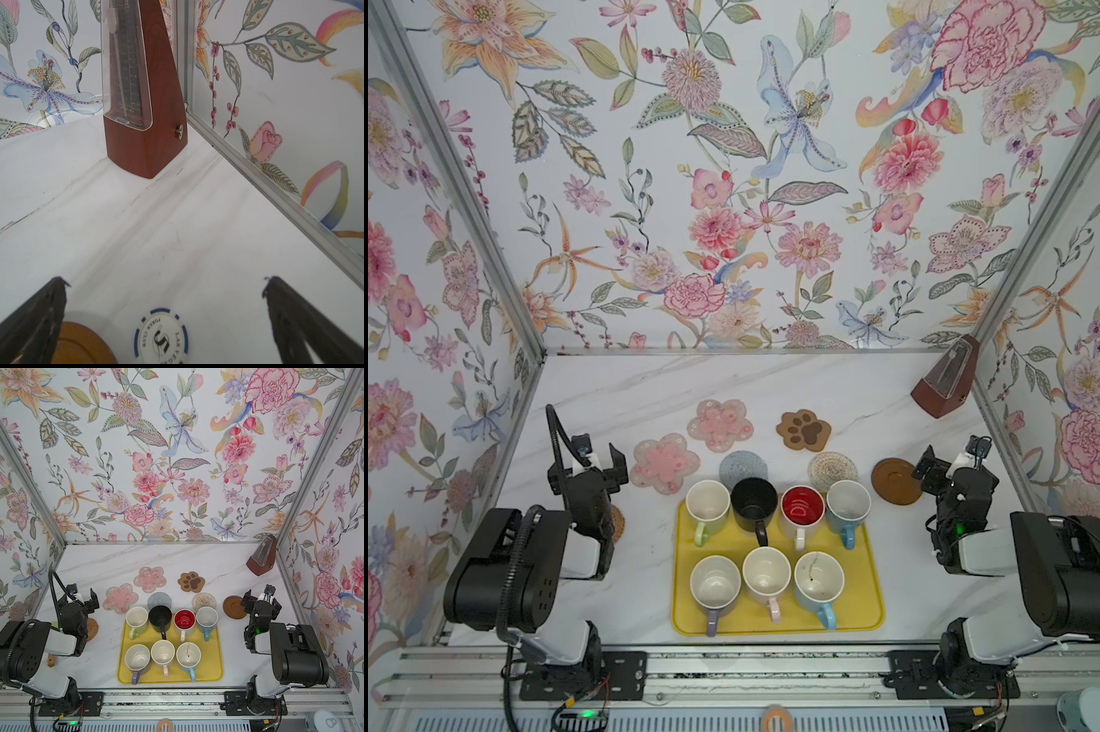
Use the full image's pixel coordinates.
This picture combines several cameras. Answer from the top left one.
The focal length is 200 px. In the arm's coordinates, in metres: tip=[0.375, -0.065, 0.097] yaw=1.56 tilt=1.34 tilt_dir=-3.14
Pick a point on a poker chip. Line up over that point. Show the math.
Poker chip: at (161, 339)
Spot straight below the gripper: (169, 341)
Gap right in the picture: about -0.006 m
Gap up in the picture: about 0.002 m
Picture right, in the arm's axes = (cos(yaw), sin(yaw)) = (cos(1.56), sin(1.56)) = (0.011, 1.000)
Picture up, in the arm's axes = (-sin(yaw), cos(yaw)) = (-1.000, 0.011)
Move = gap right * picture right + gap up * picture up = -0.006 * (0.011, 1.000) + 0.002 * (-1.000, 0.011) = (-0.002, -0.006) m
Goal = tip + move = (0.375, -0.065) + (-0.002, -0.006) = (0.373, -0.071) m
Distance to move = sqrt((-0.002)^2 + (-0.006)^2) = 0.006 m
Lined up before the move (within 0.02 m)? 0.006 < 0.02, so yes
